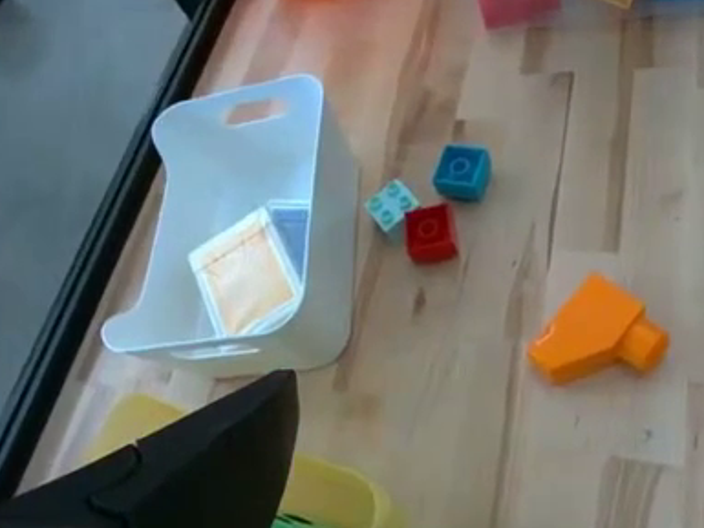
Query: Can you tell me which is farther away, point x=511, y=437 or point x=414, y=48?
Result: point x=414, y=48
Query: From the camera, how far is point x=483, y=273, in cm? Digits only.
Result: 39.1
Query: How far is point x=681, y=446 from me, looking through this camera, in cm? Digits only.
Result: 29.4
Query: Could you tell me how far apart point x=681, y=446 and point x=68, y=254 really are, in cm? Digits only.
Result: 196.4
Query: Give the 3D distance separating point x=414, y=48 and point x=2, y=315. (Unit: cm) Digits only.
Result: 183.4
Query: Need to know if point x=68, y=254 is further from the camera than point x=88, y=30. (Y/N)
Result: N
Query: How far does the camera sit from point x=2, y=315, in cm? Digits only.
Result: 195.1
